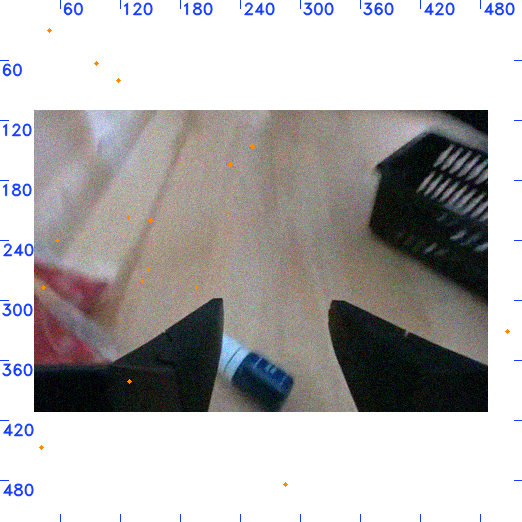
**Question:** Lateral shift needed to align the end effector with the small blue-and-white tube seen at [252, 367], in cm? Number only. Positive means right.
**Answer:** -0.9

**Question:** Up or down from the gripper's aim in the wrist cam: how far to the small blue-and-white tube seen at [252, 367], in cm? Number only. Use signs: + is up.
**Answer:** -3.1

